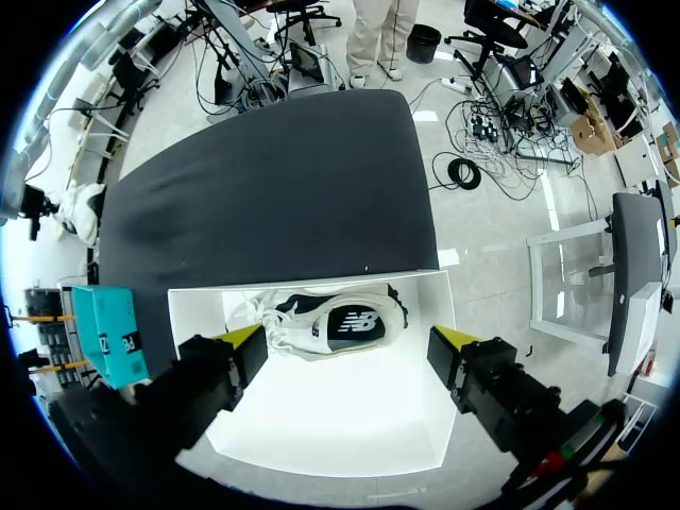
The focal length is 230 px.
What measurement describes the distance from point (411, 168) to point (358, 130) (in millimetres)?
127

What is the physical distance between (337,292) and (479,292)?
1.04 m

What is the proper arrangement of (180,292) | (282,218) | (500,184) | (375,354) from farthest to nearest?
(500,184) → (282,218) → (375,354) → (180,292)

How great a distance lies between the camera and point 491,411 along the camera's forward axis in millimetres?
46

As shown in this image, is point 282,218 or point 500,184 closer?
point 282,218

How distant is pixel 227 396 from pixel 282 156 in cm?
41.9

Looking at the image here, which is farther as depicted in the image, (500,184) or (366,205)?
(500,184)

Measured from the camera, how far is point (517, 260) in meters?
1.03

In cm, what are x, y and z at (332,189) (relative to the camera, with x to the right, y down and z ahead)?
(-2.8, -10.2, 38.2)

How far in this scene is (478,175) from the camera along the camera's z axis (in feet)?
3.60

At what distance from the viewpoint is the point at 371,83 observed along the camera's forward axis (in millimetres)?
1225

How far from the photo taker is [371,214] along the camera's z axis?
37.1 cm

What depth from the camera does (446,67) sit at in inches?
46.43

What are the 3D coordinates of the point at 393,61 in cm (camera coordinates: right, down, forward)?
(32.1, -131.0, 113.9)

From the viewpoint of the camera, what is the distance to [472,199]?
1094mm

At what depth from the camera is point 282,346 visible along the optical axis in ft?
0.90

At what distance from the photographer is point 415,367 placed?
1.096 ft

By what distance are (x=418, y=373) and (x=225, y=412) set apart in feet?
1.21

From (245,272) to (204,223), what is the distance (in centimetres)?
15.3

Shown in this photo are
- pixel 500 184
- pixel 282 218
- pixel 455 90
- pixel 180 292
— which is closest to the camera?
pixel 180 292

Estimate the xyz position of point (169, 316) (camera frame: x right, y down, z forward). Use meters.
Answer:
(-0.436, 0.168, 0.398)

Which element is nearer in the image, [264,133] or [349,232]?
[349,232]

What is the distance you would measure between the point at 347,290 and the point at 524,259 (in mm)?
1252
